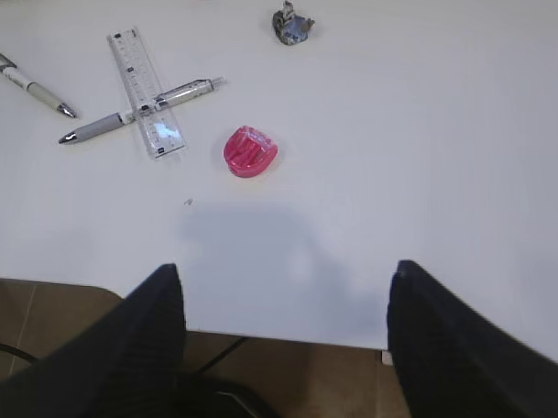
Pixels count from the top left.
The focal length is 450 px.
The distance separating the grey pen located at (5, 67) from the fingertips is 16 inches.
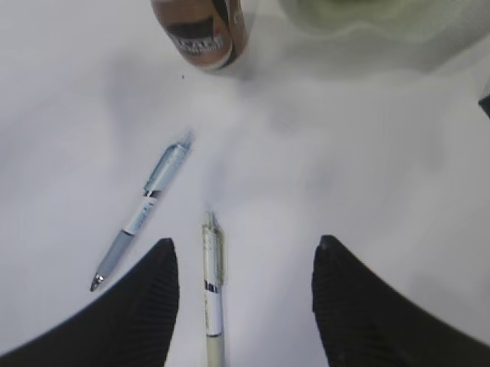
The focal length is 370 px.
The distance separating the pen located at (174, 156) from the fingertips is 8 inches.
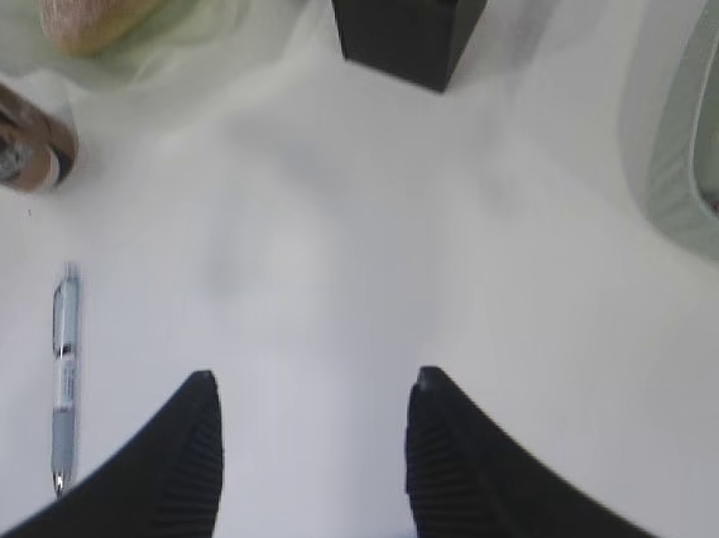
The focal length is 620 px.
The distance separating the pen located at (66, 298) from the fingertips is 13 inches.
